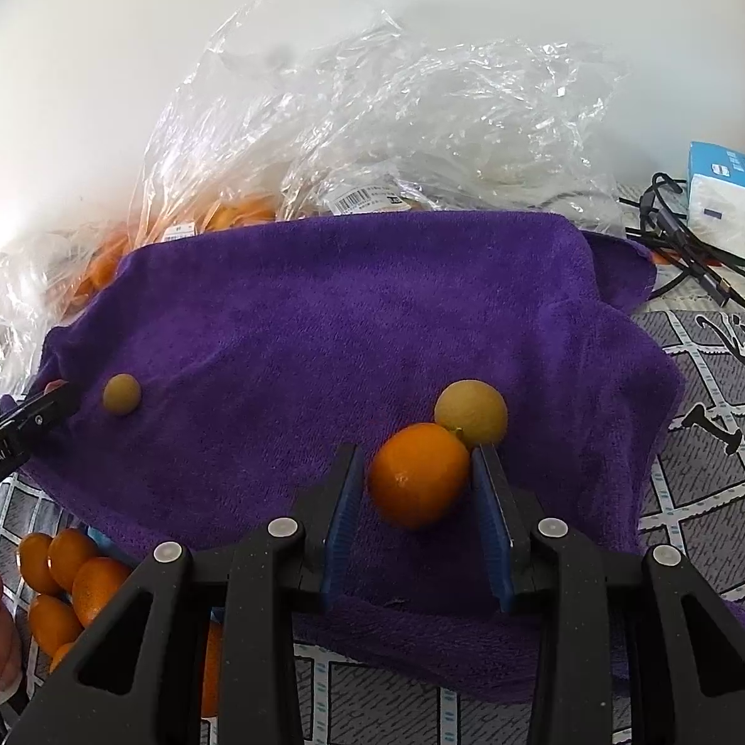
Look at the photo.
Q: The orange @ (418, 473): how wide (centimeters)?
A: 2.9 centimeters
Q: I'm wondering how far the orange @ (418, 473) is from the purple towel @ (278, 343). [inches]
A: 4.8 inches
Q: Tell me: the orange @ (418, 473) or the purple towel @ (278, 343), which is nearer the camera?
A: the orange
